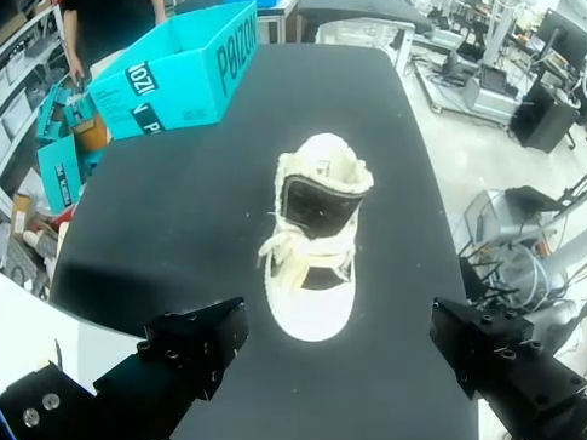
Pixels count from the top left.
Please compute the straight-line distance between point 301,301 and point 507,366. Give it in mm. 166 millimetres
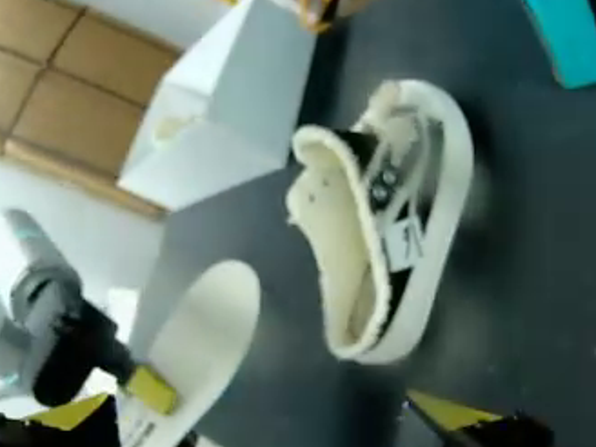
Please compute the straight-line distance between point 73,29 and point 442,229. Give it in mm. 1738 millimetres
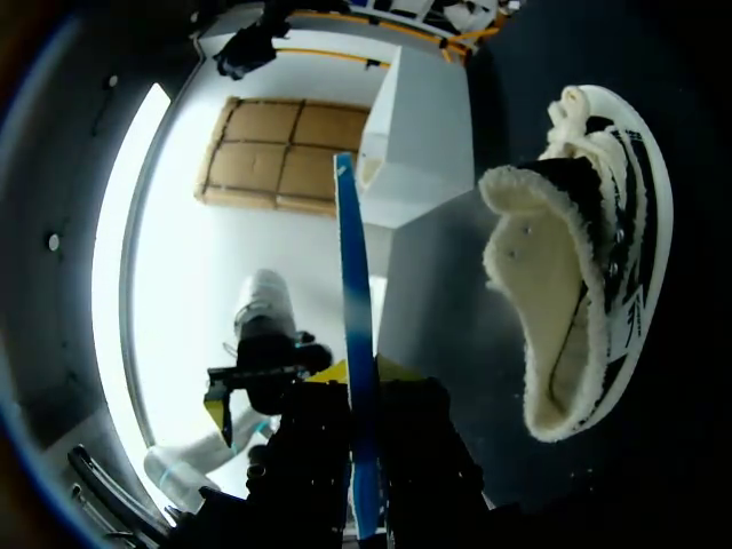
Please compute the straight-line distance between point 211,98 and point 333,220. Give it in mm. 1557 millimetres
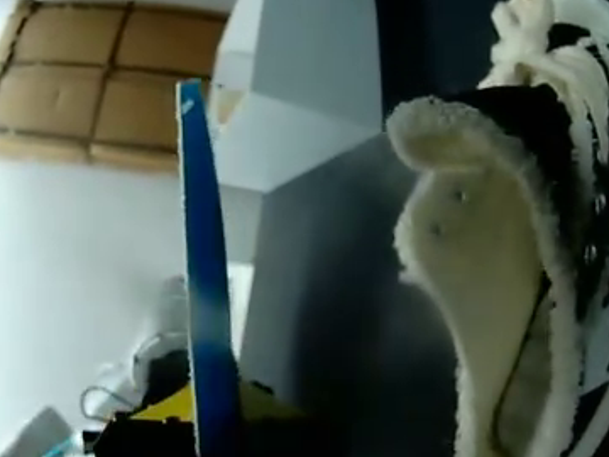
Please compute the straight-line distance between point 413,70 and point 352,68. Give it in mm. 68 millimetres
